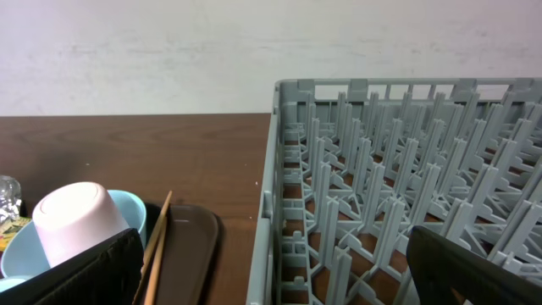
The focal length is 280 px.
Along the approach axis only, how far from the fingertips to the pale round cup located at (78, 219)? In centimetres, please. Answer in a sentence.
The pale round cup located at (78, 219) lies ahead of the gripper tips, along the gripper axis, by 10.9 centimetres.

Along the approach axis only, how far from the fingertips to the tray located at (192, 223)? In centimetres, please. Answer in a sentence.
The tray located at (192, 223) lies ahead of the gripper tips, along the gripper axis, by 19.3 centimetres.

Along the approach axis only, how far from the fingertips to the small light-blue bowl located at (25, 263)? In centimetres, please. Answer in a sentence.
The small light-blue bowl located at (25, 263) lies ahead of the gripper tips, along the gripper axis, by 11.5 centimetres.

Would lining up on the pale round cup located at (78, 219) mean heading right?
no

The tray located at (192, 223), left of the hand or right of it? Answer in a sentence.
To center on the tray located at (192, 223), the arm must translate left.

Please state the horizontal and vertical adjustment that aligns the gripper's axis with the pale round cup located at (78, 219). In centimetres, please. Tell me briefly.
You'd move 15.9 centimetres left and 7.4 centimetres down.

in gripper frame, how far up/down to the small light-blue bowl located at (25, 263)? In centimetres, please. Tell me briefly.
You'd move 12.9 centimetres down.

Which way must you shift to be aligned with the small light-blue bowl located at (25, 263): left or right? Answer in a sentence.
With the gripper as reference, the small light-blue bowl located at (25, 263) sits to the left.

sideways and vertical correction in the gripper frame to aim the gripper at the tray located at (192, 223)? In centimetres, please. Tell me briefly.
Move the gripper 9.3 centimetres left and 14.6 centimetres down.

